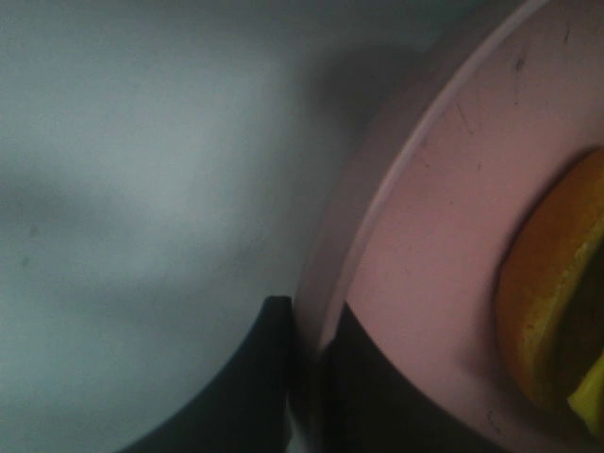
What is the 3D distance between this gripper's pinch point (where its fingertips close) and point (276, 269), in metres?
0.07

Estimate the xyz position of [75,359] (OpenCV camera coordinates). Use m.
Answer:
(-0.072, 0.048, 0.152)

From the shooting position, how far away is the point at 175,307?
0.553 feet

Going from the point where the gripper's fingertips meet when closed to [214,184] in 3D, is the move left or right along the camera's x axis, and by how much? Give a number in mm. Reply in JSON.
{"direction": "left", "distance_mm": 31}

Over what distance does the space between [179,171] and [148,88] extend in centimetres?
2.8

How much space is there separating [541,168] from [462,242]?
0.105 feet

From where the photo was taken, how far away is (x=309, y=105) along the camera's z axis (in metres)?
0.18

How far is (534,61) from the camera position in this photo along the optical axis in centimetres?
11.6

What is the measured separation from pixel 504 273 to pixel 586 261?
2.3cm

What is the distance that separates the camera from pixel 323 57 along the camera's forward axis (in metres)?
0.18

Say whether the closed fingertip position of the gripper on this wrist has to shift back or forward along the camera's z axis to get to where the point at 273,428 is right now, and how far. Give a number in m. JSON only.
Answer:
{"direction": "back", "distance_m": 0.057}

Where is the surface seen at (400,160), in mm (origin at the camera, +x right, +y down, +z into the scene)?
(17, -8, 83)

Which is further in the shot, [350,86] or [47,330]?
[350,86]

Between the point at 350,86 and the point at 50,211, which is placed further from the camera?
the point at 350,86

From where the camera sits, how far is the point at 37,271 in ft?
0.46

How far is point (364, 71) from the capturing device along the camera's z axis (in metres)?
0.20

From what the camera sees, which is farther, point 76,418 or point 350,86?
point 350,86

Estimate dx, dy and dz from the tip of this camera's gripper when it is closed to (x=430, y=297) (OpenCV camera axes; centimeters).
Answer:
(3.7, -0.5, 1.6)

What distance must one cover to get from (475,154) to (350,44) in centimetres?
8.7

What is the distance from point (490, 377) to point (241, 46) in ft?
0.45

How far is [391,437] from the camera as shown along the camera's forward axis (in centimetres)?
6.2

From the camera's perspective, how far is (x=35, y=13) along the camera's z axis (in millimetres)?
126

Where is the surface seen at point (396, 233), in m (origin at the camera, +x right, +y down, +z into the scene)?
(0.024, 0.007, 0.121)

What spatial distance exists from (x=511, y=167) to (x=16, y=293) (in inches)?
5.77

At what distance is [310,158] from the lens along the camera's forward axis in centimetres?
19.0
